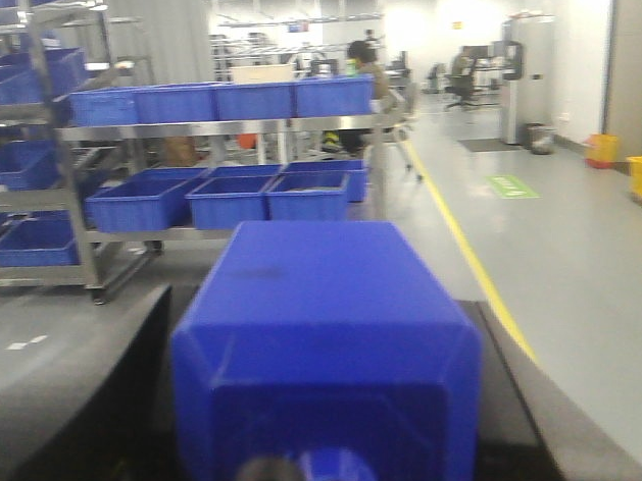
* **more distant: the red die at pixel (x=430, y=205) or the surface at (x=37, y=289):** Not in the image
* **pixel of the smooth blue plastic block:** (x=323, y=344)
